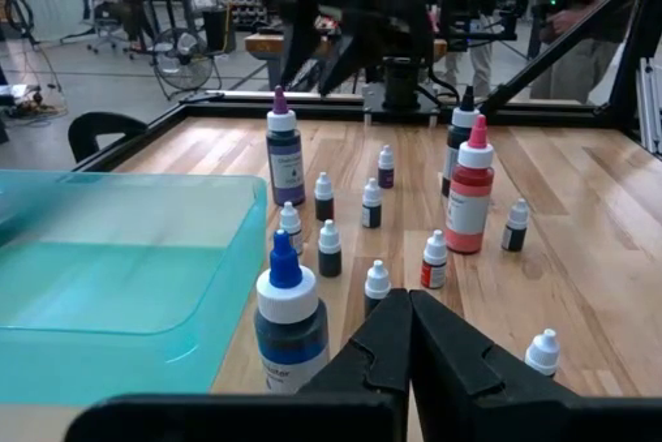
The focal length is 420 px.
which way does the red-topped bottle at 472,177 need to move to get to the blue-capped bottle at 289,318? left or right? Answer in JSON.
=> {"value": "left"}
Which way must the white cap at 542,352 move to reach the blue-capped bottle at 289,318, left or right? Answer in JSON.
=> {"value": "left"}
Depth from the camera, the red-topped bottle at 472,177 as reference: is the white cap at 542,352 farther or closer? Answer in JSON.
=> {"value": "closer"}
